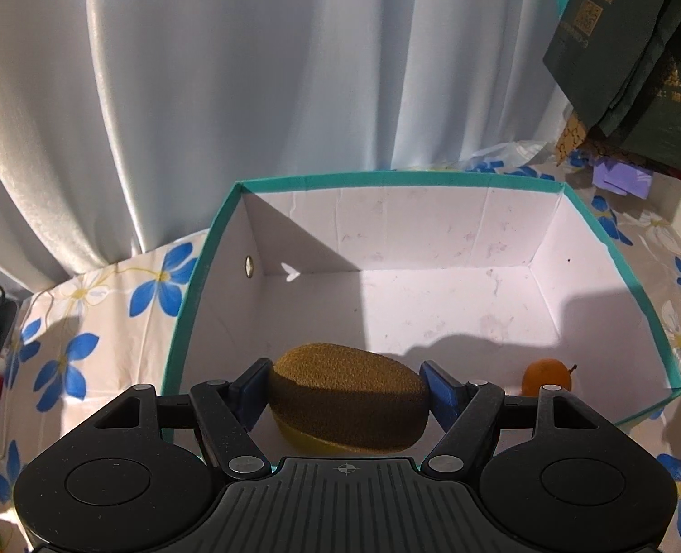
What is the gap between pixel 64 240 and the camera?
29.8 cm

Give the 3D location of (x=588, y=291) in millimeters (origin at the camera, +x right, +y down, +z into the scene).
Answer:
(206, 11, 226)

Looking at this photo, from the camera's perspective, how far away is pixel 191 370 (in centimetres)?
16.6

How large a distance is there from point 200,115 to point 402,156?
0.915ft

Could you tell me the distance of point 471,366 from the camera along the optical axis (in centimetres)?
25.5

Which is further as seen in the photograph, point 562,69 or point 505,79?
point 505,79

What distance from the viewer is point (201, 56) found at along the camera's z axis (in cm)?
25.2

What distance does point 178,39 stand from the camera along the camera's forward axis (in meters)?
0.225

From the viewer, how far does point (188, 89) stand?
0.268m

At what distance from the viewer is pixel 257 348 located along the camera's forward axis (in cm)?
27.5

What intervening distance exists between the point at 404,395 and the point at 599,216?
0.457 m

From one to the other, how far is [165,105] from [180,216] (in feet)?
0.458

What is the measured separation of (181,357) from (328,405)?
91 mm

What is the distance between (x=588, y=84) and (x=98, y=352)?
59.4 cm

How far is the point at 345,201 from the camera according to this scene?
271 mm

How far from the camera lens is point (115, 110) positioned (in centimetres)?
23.2

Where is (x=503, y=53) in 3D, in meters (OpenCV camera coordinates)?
(0.223, -0.310, 0.353)

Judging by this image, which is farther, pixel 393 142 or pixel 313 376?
pixel 393 142

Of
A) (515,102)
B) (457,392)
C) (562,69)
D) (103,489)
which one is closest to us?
(103,489)

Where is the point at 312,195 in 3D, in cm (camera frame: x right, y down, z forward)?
(-2.3, -6.5, 26.5)

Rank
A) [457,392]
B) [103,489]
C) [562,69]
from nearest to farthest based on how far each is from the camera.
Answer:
[103,489], [457,392], [562,69]

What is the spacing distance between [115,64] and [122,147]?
8.7 cm

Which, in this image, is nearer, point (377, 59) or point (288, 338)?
point (288, 338)
